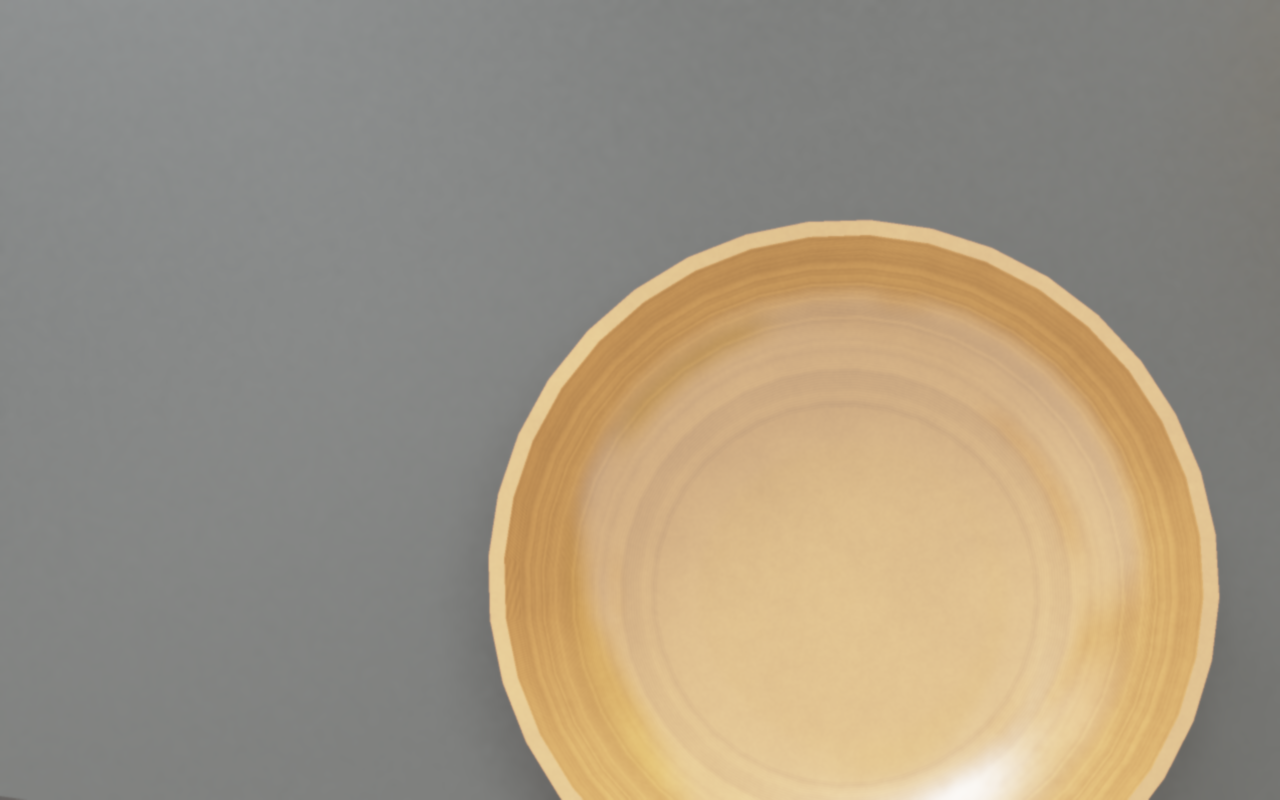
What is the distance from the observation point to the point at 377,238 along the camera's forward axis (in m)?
0.72

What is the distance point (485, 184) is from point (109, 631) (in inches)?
4.79

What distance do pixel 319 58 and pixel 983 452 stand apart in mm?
163

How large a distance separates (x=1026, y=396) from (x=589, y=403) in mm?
90

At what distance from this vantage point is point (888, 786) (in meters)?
0.69

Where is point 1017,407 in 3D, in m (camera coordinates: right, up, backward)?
(0.077, -0.002, -0.701)

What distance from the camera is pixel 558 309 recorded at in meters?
0.72

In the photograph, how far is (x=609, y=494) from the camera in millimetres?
698

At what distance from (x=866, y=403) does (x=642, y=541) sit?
5.5cm

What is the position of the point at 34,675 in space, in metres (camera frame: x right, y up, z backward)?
(-0.125, -0.057, -0.703)

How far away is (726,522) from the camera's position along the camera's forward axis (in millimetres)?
704

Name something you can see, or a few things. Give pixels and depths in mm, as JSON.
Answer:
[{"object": "bowl", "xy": [853, 536], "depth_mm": 703}]

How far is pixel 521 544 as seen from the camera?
0.68 metres

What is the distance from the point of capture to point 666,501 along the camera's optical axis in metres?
0.70

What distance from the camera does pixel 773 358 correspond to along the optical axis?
70.4 cm
